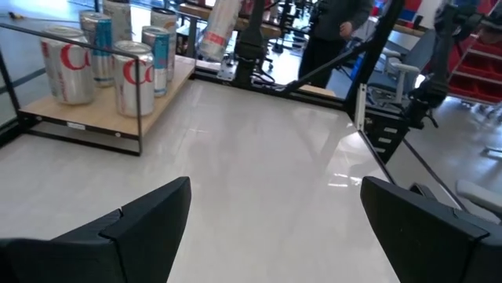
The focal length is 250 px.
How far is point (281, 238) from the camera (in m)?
0.39
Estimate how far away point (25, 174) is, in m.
0.37
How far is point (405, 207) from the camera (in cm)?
8.0
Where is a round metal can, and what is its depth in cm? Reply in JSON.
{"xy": [154, 34], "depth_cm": 48.4}
